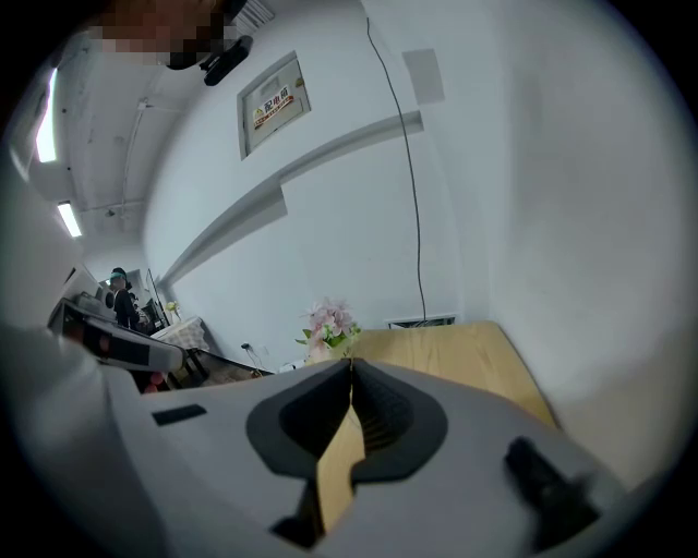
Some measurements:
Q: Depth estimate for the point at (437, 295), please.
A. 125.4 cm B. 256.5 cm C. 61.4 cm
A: C
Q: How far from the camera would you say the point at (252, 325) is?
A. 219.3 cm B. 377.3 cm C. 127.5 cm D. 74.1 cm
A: C
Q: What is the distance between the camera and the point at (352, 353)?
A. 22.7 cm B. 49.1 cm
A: B
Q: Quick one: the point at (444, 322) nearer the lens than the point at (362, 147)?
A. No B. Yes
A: A
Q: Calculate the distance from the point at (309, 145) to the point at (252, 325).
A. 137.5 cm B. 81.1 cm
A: A
